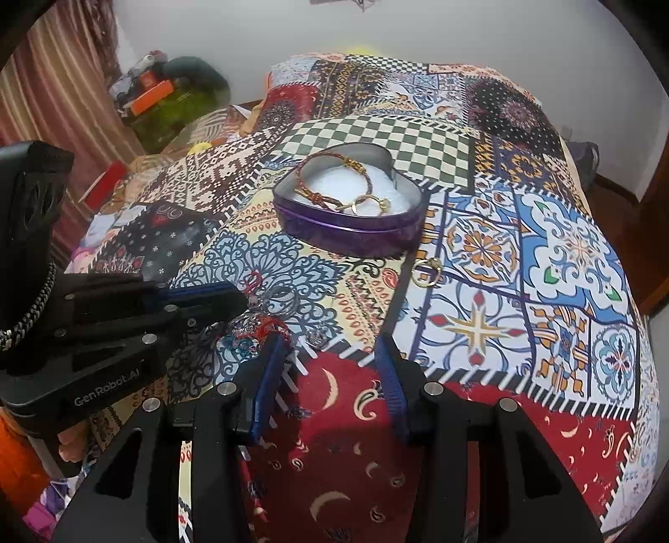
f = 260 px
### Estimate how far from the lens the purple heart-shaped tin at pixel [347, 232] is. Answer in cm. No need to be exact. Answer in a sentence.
The range from the camera to the purple heart-shaped tin at pixel [347, 232] is 15cm.

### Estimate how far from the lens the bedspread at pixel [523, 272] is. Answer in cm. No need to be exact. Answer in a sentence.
The range from the camera to the bedspread at pixel [523, 272] is 15cm.

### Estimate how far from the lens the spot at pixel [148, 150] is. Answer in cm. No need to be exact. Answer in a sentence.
The range from the camera to the spot at pixel [148, 150] is 134cm.

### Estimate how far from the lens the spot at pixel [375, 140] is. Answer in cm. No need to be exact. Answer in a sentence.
The range from the camera to the spot at pixel [375, 140] is 24cm.

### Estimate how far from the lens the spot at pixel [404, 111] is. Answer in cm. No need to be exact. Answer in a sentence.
The range from the camera to the spot at pixel [404, 111] is 37cm.

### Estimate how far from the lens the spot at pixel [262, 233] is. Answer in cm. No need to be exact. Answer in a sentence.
The range from the camera to the spot at pixel [262, 233] is 19cm.

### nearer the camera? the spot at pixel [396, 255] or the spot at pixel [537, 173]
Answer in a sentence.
Of the spot at pixel [396, 255] and the spot at pixel [537, 173], the lower depth value goes to the spot at pixel [396, 255].

